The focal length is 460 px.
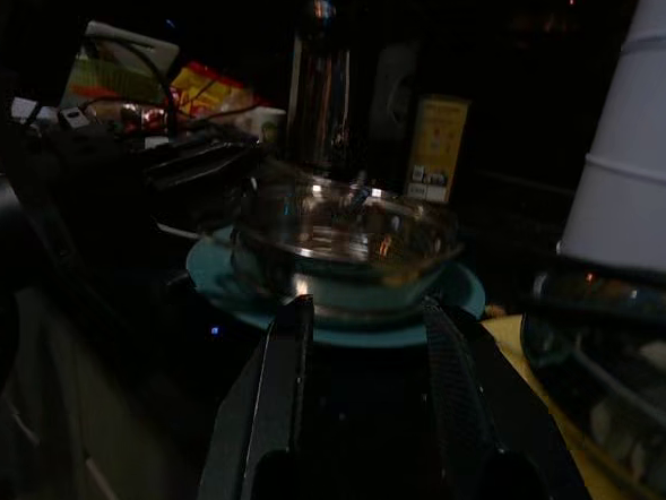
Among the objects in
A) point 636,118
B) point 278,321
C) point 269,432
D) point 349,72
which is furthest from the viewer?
point 349,72

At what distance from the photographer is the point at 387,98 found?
1.869ft

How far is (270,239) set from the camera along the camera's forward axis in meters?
0.262

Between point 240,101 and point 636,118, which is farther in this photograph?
point 240,101

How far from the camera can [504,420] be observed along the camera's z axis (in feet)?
0.231

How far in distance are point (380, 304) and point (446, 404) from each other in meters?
0.178

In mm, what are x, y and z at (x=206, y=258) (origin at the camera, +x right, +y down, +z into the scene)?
(-83, 5, 299)

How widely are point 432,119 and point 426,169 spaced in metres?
0.066

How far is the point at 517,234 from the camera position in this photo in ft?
1.874

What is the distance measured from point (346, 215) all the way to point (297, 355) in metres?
0.253

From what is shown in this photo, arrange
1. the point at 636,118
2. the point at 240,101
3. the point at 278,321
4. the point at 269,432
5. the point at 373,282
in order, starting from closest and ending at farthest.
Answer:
1. the point at 269,432
2. the point at 278,321
3. the point at 373,282
4. the point at 636,118
5. the point at 240,101

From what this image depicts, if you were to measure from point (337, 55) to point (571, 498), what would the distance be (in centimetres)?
54.3

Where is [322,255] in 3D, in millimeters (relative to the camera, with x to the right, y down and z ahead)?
(-6, 3, 253)

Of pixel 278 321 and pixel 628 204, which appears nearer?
pixel 278 321

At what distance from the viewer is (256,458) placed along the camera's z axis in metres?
0.066

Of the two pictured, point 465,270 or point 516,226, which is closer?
point 465,270

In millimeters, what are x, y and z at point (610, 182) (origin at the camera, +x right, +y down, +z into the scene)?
(251, -61, 412)

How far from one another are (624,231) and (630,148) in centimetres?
7.1

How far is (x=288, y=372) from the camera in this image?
0.265ft

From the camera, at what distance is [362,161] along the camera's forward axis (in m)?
0.585

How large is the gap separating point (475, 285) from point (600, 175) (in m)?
0.218

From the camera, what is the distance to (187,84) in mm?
786

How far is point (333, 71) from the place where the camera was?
1.794 feet
